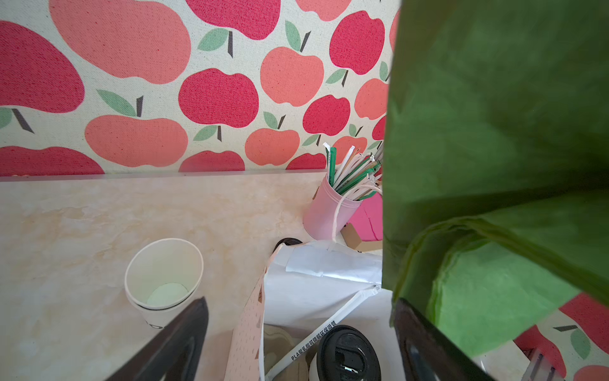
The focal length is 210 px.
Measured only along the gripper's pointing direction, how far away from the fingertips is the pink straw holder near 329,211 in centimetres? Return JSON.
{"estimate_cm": 35.5}
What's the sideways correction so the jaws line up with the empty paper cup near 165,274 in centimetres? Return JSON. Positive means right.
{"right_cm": -21.8}
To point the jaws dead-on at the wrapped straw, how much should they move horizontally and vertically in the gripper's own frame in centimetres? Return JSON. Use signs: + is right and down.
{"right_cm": 3.9, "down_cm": 21.6}
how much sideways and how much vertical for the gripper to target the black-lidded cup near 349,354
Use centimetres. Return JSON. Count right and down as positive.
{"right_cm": 6.5, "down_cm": 22.4}
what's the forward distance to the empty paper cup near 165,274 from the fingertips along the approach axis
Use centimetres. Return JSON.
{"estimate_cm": 18.6}
